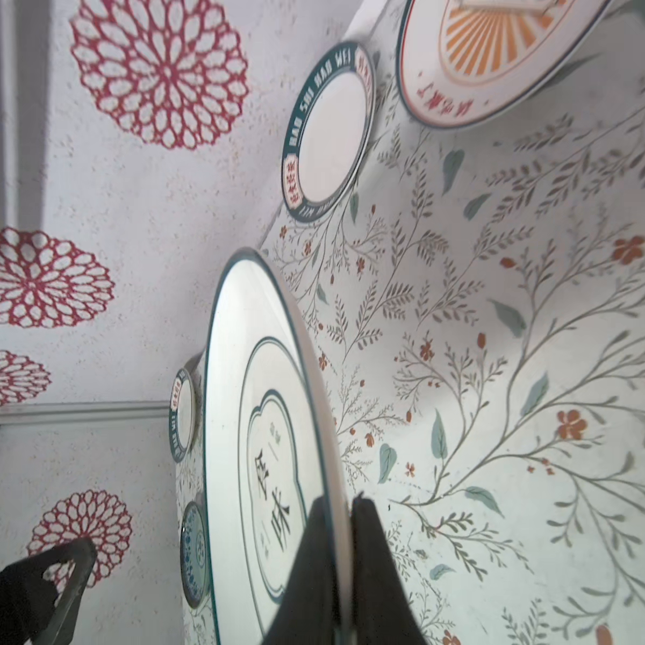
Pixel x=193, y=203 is 95 mm above the table.
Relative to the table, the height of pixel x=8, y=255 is 296 mm.
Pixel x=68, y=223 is 235 mm above the table.
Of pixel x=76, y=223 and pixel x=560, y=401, pixel x=560, y=401 is lower.
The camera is 223 mm above the table.
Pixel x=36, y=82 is 272 mm above the table.
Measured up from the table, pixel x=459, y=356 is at 0 mm.
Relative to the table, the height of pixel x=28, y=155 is 277 mm.
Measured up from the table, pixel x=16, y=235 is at 288 mm.
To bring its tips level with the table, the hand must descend 161 mm.
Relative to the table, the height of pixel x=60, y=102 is 252 mm.
